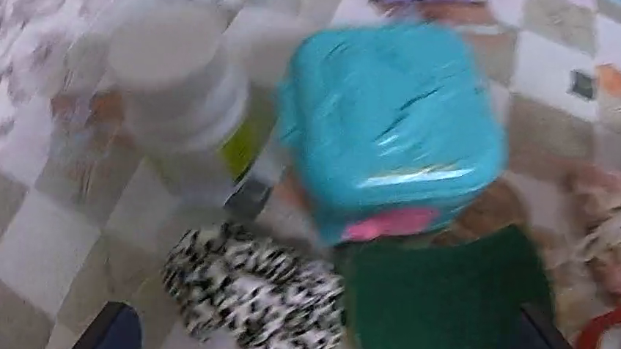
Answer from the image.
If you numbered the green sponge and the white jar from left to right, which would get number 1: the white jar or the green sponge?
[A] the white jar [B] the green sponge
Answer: [A] the white jar
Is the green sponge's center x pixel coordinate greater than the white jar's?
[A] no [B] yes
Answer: [B] yes
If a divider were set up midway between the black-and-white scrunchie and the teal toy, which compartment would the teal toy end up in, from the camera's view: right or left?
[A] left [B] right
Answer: [B] right
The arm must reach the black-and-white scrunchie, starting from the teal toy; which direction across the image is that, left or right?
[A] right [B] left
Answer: [B] left
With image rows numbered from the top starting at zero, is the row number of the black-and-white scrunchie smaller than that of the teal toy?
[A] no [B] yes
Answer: [A] no
